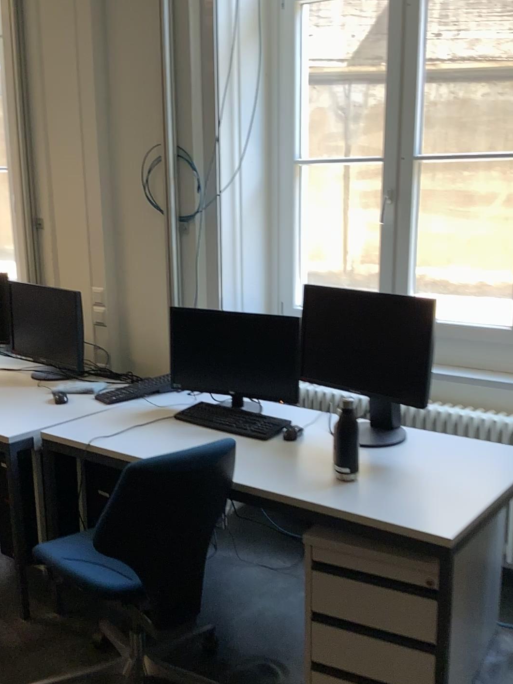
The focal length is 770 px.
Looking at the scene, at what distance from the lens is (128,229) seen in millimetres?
3690

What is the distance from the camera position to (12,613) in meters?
2.95

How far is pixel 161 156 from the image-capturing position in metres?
3.34

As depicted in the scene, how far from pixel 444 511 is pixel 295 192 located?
225cm

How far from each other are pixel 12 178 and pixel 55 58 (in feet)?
2.16

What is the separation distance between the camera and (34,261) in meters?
4.06

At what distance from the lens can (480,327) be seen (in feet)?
10.8

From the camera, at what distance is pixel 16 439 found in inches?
112

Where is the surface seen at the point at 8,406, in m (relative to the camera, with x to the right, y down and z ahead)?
(-1.00, 0.26, 3.15)

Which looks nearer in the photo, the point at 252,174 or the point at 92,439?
the point at 92,439

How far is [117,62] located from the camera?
11.6ft

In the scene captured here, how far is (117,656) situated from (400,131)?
2369mm

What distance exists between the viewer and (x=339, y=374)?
2736 mm

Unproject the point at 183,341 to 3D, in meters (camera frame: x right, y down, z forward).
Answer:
(-0.29, 0.00, 3.11)

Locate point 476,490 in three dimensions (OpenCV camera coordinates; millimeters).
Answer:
(653, 439, 2266)

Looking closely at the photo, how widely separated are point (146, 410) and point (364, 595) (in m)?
1.22

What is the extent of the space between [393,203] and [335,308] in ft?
3.08

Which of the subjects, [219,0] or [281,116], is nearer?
[219,0]

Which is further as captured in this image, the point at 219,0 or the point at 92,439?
the point at 219,0

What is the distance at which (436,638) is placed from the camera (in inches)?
82.8

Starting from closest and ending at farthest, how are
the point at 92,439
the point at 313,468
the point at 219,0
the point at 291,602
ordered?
1. the point at 313,468
2. the point at 92,439
3. the point at 291,602
4. the point at 219,0

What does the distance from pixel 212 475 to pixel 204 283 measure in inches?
60.6

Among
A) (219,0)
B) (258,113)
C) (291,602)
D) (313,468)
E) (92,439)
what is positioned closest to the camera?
(313,468)
